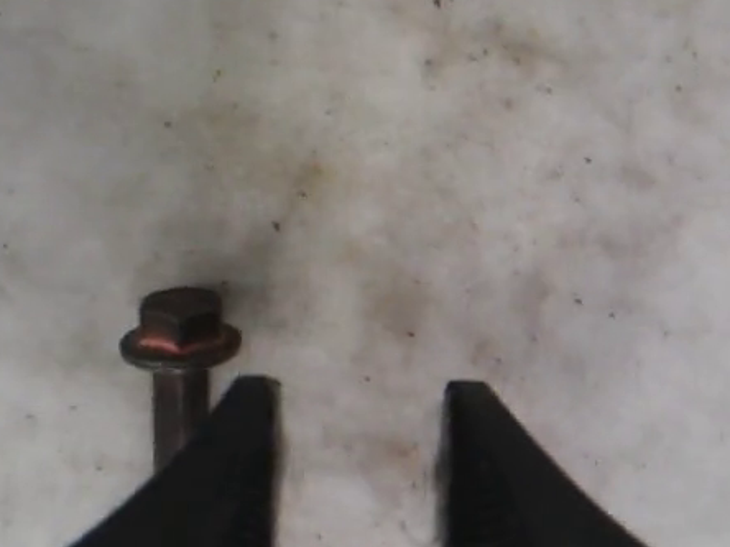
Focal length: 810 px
What's the depth to the bolt at (183, 339), in cm? A rough figure will do. Tell me briefly.
Answer:
Maybe 14 centimetres.
What's the depth to the spot at pixel (28, 482), in cm? A rough figure will do. Tell me briefly.
Answer:
Maybe 15 centimetres.
What's the depth to the spot at pixel (129, 104), in cm? A rough figure will do. Tell me briefly.
Answer:
Maybe 14 centimetres.
What's the depth to the spot at pixel (559, 35), in cm? A rough figure will do. Tell me briefly.
Answer:
Maybe 15 centimetres.
What's the depth to the spot at pixel (17, 352), in cm? A rough figure will do. Tell me briefly.
Answer:
Maybe 15 centimetres.
What's the depth to the spot at pixel (492, 273), in cm? A rough figure will do. Tell me briefly.
Answer:
Maybe 16 centimetres.
